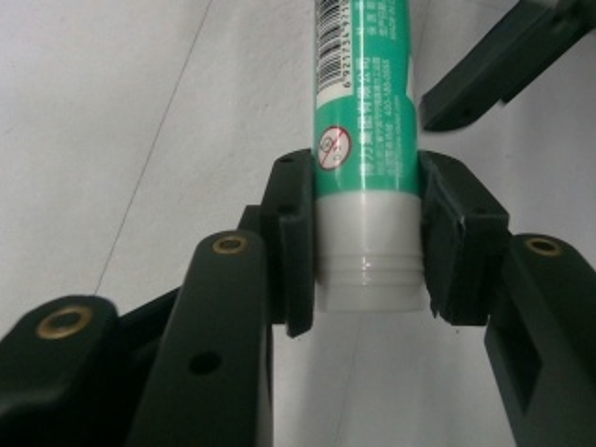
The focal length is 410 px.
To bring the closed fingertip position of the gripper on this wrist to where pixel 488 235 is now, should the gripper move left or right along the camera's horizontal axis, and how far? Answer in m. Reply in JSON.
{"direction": "right", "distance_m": 0.018}

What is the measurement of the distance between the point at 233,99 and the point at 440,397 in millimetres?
135

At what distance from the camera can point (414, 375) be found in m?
0.136

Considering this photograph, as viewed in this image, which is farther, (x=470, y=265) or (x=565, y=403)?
(x=470, y=265)

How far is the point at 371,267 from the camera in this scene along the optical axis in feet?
0.244

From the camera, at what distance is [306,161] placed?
0.089m

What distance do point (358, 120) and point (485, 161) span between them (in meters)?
0.100

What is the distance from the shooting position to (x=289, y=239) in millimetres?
70

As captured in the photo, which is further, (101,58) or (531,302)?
(101,58)

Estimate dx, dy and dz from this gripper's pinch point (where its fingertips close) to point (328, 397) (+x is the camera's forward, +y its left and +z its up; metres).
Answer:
(0.028, 0.005, -0.063)

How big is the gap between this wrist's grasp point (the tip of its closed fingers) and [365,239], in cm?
3.3

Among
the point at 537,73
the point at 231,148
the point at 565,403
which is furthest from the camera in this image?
the point at 231,148

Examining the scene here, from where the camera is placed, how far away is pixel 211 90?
165 millimetres

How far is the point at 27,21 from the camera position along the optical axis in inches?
6.88

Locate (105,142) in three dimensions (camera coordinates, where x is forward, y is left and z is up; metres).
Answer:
(0.160, 0.072, 0.031)

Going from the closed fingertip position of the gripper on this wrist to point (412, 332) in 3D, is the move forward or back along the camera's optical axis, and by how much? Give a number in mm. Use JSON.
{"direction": "forward", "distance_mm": 33}

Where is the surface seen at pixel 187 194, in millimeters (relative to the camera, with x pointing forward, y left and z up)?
(154, 40, 11)

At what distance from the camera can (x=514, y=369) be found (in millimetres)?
66

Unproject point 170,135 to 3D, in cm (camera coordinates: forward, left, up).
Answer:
(16.0, 4.8, 3.4)

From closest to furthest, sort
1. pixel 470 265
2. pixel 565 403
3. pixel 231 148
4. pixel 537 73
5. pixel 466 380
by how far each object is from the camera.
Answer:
pixel 565 403
pixel 470 265
pixel 537 73
pixel 466 380
pixel 231 148

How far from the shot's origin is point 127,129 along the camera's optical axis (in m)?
0.162

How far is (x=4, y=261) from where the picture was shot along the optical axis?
0.150m

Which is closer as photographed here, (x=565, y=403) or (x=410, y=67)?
(x=565, y=403)

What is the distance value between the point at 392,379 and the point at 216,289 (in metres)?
0.096

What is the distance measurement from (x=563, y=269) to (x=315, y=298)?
1.78 inches

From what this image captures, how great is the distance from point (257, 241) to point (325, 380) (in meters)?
0.083

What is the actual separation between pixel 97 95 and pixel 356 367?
0.467ft
